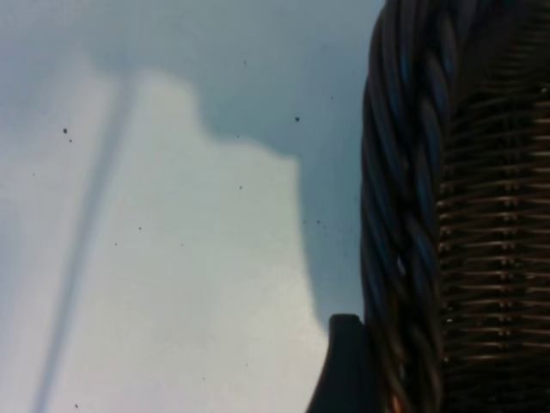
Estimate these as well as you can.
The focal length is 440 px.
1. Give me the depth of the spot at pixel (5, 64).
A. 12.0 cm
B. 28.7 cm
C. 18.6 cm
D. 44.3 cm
C.
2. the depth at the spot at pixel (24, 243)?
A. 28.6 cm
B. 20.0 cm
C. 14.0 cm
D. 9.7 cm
B.
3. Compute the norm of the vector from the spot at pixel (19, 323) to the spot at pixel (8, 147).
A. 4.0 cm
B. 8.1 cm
B.
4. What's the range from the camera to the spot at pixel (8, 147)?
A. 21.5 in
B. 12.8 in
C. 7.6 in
C.
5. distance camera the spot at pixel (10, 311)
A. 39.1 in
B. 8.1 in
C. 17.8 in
B.
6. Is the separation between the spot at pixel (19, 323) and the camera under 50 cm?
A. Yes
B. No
A.
